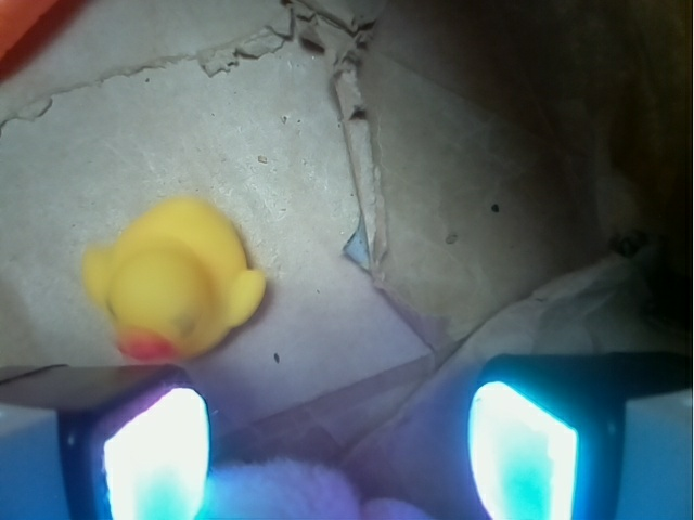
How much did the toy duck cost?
Can't tell from the photo.
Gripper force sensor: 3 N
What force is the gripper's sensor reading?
The gripper's force sensor reads 3 N.
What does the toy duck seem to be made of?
Rubber or soft plastic.
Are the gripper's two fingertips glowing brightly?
Yes, both are glowing.
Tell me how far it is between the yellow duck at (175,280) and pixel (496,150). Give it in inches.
3.4 inches
